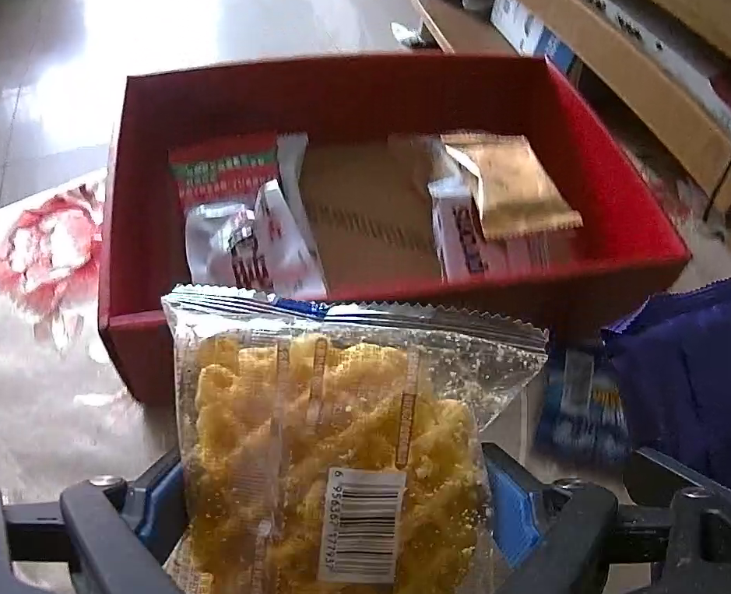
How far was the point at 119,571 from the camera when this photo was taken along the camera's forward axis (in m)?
0.068

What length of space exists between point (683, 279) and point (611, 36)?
0.983 ft

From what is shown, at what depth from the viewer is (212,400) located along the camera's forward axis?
0.408 feet

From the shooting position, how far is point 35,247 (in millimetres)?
298

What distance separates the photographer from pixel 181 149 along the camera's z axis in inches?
11.83

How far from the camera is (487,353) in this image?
0.446ft

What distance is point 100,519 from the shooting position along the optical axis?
0.080 meters

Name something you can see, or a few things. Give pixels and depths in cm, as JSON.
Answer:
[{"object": "gold packet", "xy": [512, 190], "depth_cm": 27.0}, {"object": "blue snack packet", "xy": [586, 408], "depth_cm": 26.7}, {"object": "red box", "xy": [637, 213], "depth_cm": 29.6}, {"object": "purple pack", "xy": [699, 384], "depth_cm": 16.0}, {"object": "red-green packet", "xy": [220, 170], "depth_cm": 29.7}]

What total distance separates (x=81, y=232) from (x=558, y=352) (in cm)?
27.8

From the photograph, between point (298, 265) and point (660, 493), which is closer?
point (660, 493)

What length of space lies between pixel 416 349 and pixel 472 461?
0.029 metres

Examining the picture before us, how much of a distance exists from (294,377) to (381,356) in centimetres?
2.0

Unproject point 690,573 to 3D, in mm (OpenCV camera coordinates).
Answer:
(46, 38, 65)

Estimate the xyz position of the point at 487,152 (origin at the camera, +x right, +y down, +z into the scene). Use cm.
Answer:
(6.3, -7.4, 28.9)

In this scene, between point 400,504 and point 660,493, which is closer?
point 400,504

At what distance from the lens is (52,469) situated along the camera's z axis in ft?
0.749

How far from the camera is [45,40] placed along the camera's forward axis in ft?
3.111

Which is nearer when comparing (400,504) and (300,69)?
(400,504)
